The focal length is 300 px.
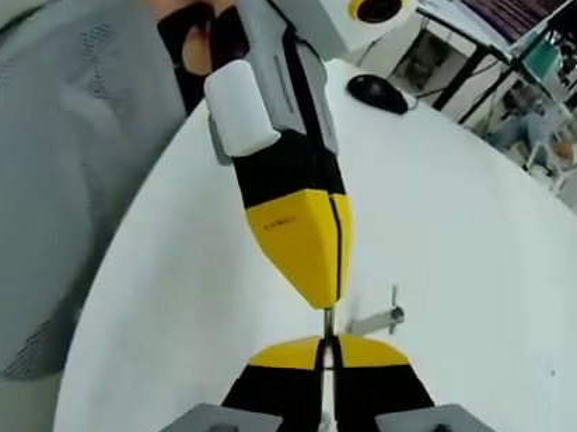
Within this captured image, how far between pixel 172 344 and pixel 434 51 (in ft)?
8.589

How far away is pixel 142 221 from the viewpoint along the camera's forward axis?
22.9cm

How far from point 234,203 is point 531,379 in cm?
44.8

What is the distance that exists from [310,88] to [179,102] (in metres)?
0.209

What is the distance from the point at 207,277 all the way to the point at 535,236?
573 mm

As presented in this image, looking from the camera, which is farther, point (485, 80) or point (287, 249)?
point (485, 80)

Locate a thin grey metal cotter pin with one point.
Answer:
[328,323]

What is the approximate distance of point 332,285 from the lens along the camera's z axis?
103 mm

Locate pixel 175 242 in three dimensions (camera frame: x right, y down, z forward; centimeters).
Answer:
(-9.3, 2.2, 23.1)

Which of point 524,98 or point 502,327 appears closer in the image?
point 502,327

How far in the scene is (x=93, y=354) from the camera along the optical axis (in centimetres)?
16.4

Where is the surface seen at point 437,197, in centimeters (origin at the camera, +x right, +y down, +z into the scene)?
(20.3, -2.4, 36.8)

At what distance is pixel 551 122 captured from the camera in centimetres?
176.6

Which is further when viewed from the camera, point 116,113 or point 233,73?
point 116,113

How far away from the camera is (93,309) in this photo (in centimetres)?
18.1

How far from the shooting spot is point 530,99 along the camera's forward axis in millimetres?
1873

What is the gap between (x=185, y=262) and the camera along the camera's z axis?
0.226 metres

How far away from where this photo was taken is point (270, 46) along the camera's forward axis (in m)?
0.099
